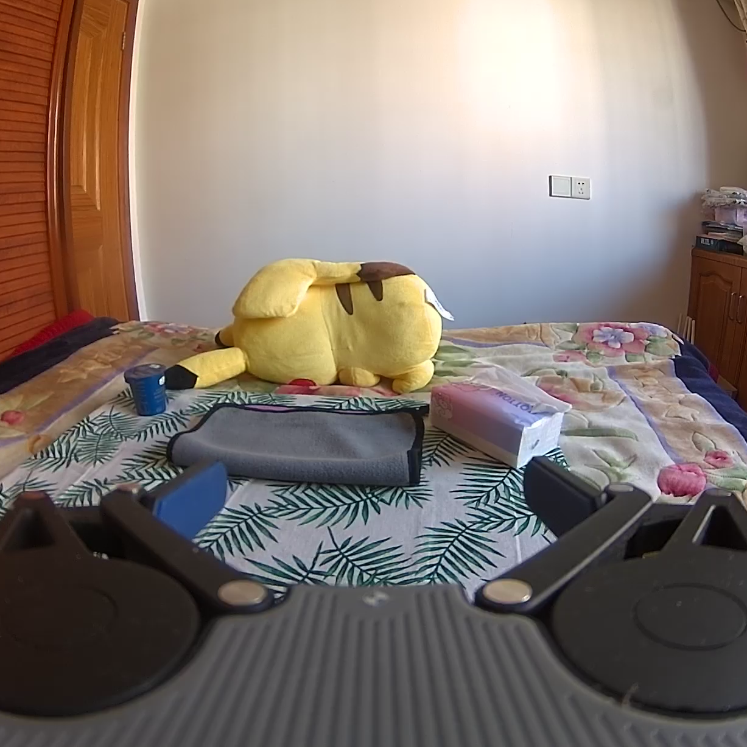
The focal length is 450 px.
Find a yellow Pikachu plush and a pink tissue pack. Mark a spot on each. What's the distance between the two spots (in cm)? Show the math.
Yellow Pikachu plush: pixel (322, 322), depth ≈ 78.6 cm
Pink tissue pack: pixel (515, 427), depth ≈ 48.1 cm
Difference in the image plane ≈ 28.4 cm
Depth difference = 78.6 - 48.1 = 30.5 cm
Distance = sqrt(difference in the image plane^2 + depth difference^2) = sqrt(28.4^2 + 30.5^2) = 41.7 cm
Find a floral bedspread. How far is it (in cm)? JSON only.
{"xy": [637, 427], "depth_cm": 59.2}
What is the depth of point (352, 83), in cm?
156.3
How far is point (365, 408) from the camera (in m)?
0.656
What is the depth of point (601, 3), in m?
1.281
